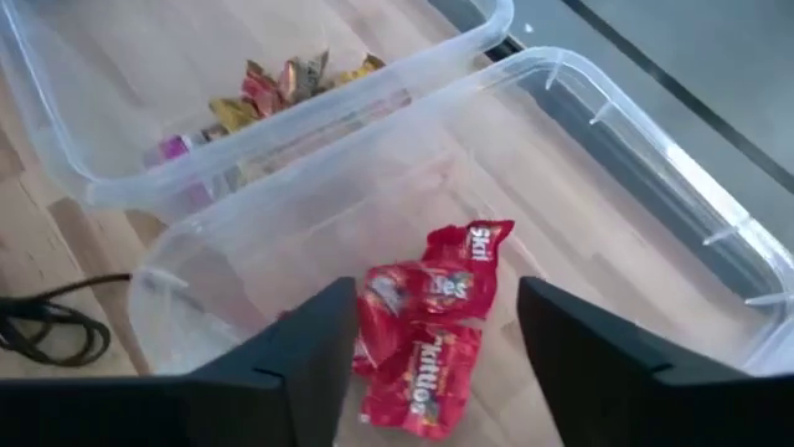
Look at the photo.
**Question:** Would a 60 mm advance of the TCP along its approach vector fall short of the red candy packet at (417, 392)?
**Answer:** yep

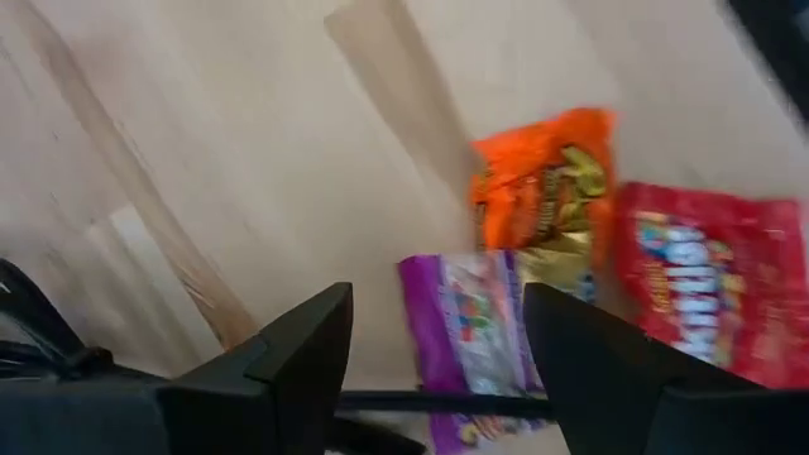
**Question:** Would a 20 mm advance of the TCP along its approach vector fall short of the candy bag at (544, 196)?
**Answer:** yep

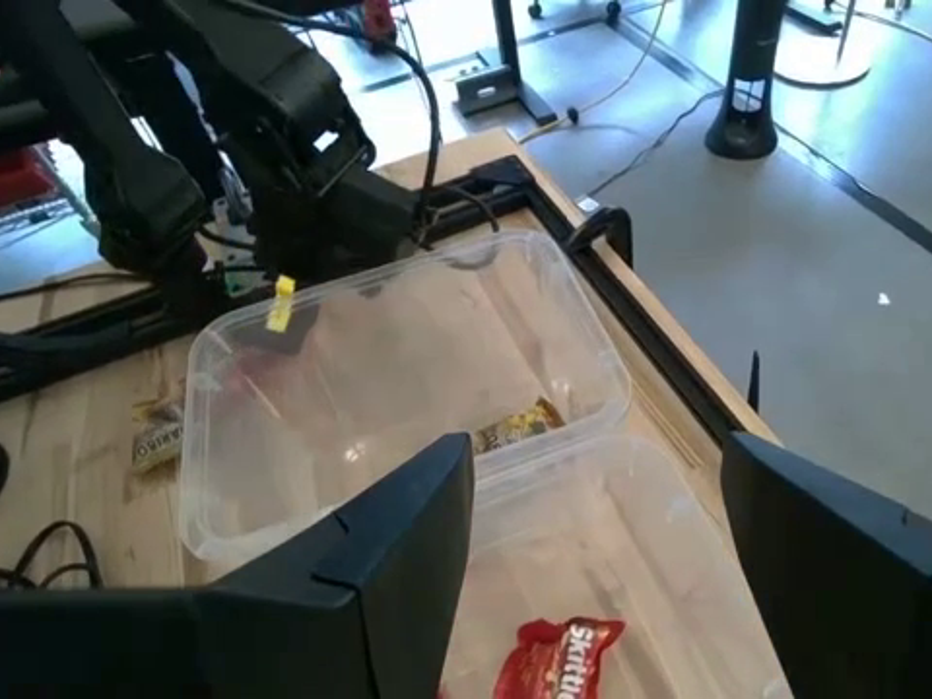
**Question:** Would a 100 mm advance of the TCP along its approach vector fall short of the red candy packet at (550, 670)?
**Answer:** yep

